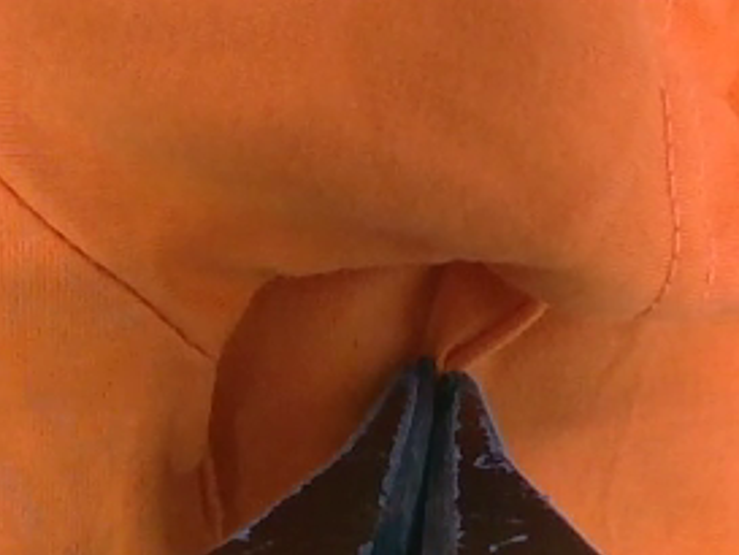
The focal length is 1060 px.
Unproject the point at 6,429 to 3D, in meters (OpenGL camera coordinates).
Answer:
(-0.040, -0.017, -0.123)

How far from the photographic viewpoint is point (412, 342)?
14.7 centimetres

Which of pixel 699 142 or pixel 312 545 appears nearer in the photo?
pixel 312 545

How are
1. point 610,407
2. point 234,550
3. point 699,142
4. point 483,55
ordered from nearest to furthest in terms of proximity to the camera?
point 234,550 → point 483,55 → point 699,142 → point 610,407

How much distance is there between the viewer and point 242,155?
0.112 meters

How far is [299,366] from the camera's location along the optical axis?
0.141 meters

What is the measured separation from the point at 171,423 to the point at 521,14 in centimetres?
6.5

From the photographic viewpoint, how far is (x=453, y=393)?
13.3cm

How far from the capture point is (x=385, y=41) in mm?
107

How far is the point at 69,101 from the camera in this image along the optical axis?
110 mm

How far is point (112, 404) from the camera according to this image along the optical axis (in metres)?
0.128

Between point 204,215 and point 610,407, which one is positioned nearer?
point 204,215

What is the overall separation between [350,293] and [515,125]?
3.9 cm

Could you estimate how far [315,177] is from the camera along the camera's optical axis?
0.113 metres

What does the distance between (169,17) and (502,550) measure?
0.196 feet

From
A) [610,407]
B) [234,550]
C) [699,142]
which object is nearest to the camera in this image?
[234,550]

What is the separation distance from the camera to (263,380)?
13.9cm

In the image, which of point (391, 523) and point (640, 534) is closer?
point (391, 523)

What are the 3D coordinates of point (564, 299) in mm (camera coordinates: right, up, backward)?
(24, -3, -130)

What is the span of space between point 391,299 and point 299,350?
0.55 inches

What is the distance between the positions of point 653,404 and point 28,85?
0.328 ft

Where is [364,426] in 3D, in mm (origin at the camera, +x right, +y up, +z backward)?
(0, -17, -121)
